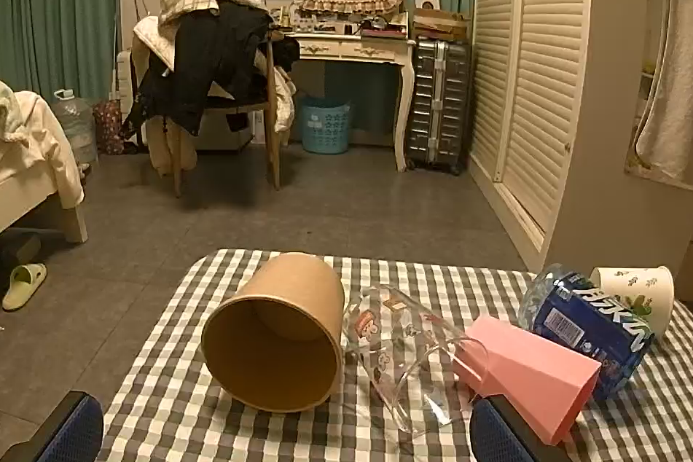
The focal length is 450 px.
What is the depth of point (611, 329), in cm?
26.4
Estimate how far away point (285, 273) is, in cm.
29.1
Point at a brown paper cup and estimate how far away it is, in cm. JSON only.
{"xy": [271, 344], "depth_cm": 33.4}
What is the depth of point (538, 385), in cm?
23.9
